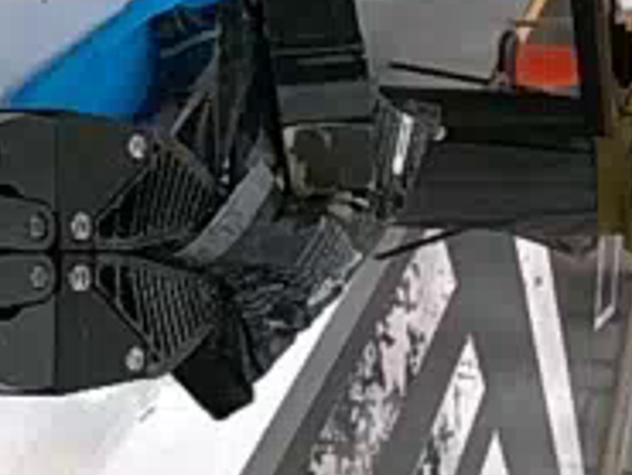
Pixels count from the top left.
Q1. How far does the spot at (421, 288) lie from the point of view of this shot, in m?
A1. 2.94 m

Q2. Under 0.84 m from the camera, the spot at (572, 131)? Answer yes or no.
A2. No

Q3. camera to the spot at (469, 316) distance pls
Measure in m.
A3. 3.42 m

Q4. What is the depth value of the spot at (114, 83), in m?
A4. 0.56 m

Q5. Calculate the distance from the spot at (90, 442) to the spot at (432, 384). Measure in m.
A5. 2.62 m

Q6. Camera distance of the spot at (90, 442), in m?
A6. 0.57 m

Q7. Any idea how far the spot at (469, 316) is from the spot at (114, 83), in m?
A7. 3.03 m

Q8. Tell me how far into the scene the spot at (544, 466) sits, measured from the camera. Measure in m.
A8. 4.78 m

